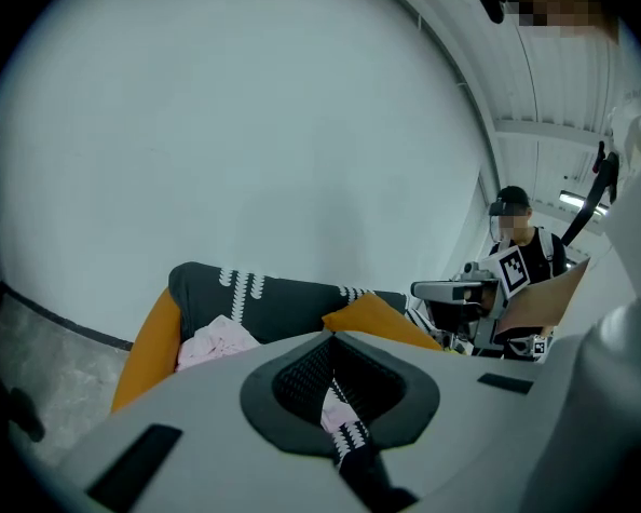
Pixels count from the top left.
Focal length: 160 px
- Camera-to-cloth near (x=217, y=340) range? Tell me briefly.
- Looks like 18.6 inches.
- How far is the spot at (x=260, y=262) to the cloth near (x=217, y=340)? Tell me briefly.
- Roughly 13.0 inches in a straight line.
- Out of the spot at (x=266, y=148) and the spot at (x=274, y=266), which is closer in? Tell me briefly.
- It looks like the spot at (x=266, y=148) is nearer.
